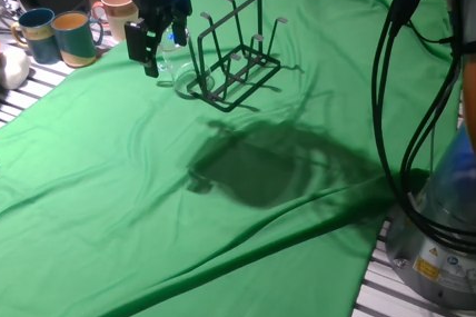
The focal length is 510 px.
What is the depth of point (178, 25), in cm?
83.7
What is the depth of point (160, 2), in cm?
72.6
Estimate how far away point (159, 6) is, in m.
0.729
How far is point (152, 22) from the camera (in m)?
0.751
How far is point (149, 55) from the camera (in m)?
0.770
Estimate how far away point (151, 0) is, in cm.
72.1
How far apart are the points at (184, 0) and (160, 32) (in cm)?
8.5
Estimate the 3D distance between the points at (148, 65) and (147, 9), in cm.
8.8
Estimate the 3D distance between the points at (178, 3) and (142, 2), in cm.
12.0
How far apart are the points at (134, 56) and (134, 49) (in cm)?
1.0
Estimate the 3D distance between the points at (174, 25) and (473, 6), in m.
0.488
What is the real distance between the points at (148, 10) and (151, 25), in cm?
2.3
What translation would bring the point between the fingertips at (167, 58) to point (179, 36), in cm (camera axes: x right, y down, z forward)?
1.9, -3.9, 1.1
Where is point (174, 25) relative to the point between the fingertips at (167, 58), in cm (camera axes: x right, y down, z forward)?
1.1, -5.5, 0.0
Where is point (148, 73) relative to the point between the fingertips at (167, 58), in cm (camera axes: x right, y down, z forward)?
-2.4, 3.3, -4.0
